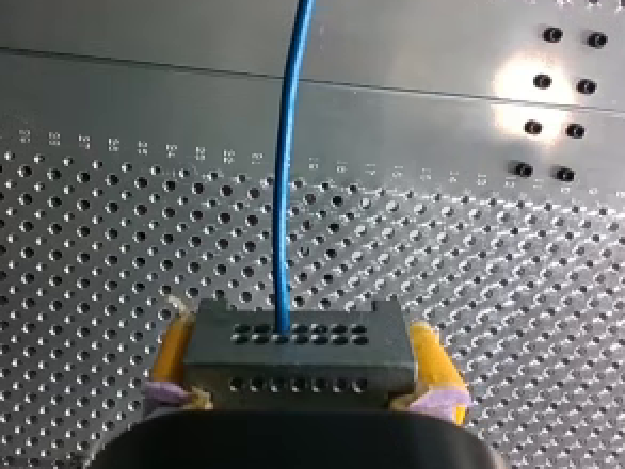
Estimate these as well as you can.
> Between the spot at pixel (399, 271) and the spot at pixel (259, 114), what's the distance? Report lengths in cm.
15.5
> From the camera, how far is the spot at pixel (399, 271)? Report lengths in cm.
47.9
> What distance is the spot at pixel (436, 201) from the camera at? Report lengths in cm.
46.3
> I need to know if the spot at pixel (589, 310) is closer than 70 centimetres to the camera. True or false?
True
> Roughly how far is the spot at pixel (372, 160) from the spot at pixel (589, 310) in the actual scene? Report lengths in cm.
20.3
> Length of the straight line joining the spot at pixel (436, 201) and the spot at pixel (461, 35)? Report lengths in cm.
11.3
